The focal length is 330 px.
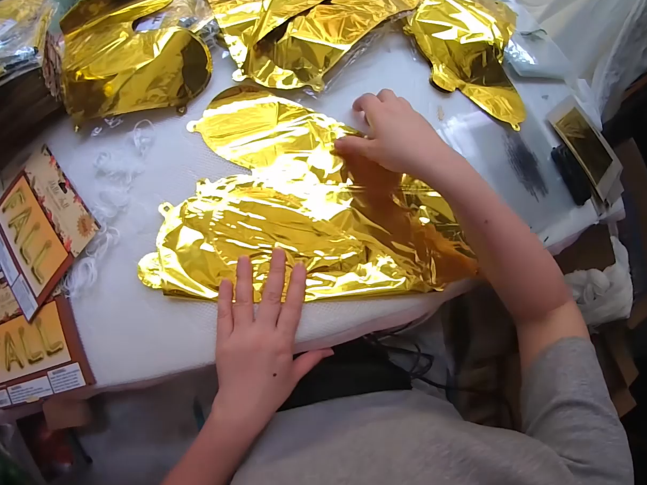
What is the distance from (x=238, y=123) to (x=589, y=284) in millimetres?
767

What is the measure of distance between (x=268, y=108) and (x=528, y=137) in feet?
1.38

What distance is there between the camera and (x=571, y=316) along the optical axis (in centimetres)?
27.1

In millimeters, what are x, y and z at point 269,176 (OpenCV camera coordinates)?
(-62, -77, 373)

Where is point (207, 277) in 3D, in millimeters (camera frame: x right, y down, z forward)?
(-124, 37, 335)

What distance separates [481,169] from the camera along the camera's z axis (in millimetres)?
424

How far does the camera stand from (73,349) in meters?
0.28

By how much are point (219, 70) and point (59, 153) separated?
0.25 m

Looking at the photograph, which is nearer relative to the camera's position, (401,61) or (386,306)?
(386,306)

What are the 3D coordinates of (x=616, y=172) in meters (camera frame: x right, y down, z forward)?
(0.613, -0.148, 0.469)

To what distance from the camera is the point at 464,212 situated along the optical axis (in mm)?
308

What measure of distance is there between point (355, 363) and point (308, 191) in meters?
0.27

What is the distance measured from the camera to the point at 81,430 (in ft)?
2.31

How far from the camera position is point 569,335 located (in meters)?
0.26

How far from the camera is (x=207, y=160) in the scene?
0.37m

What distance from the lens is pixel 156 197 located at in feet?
1.15

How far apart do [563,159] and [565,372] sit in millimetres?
390

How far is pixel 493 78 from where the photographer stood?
0.46 meters

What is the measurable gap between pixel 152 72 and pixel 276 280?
303 millimetres

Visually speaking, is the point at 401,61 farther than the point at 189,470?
Yes
